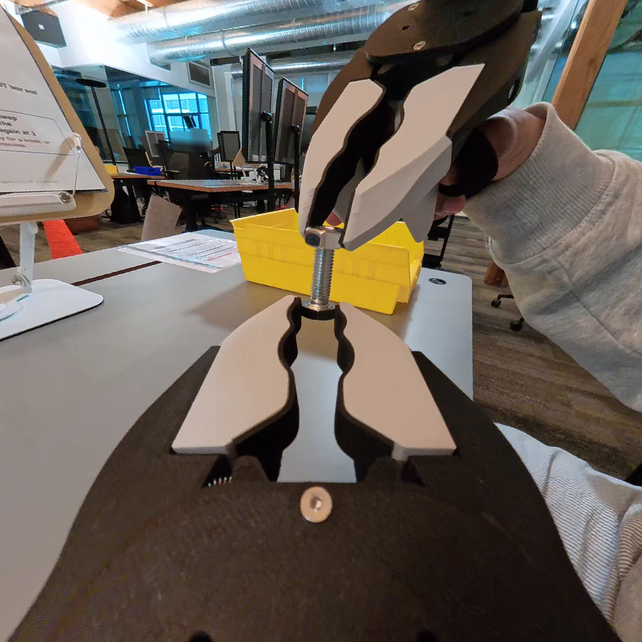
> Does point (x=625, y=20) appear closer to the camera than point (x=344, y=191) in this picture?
No.
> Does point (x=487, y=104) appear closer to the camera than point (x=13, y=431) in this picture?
Yes.
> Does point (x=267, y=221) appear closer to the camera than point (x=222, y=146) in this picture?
Yes.
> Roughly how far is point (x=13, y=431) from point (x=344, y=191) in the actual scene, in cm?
29.6
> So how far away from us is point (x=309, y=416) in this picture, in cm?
23.2
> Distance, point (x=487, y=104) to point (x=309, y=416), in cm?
22.2
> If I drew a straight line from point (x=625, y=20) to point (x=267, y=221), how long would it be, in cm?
602.3
